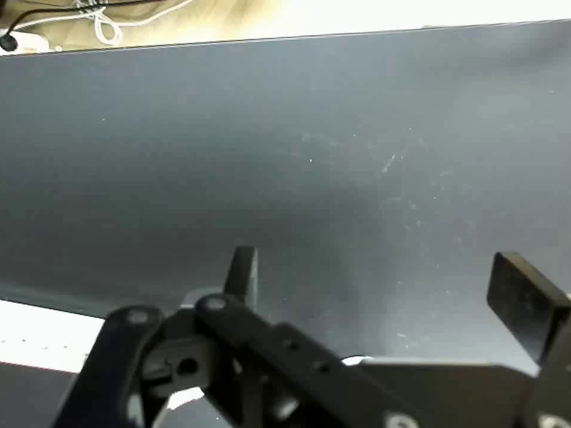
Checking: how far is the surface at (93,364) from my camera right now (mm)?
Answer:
Somewhere near 92 mm.
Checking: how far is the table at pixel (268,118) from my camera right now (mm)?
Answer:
Somewhere near 461 mm.
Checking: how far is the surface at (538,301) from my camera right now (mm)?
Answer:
Somewhere near 129 mm.
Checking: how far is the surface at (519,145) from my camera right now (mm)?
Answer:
Somewhere near 532 mm.
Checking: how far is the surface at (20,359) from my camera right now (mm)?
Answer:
Somewhere near 473 mm.
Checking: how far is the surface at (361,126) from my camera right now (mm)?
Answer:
Somewhere near 484 mm.
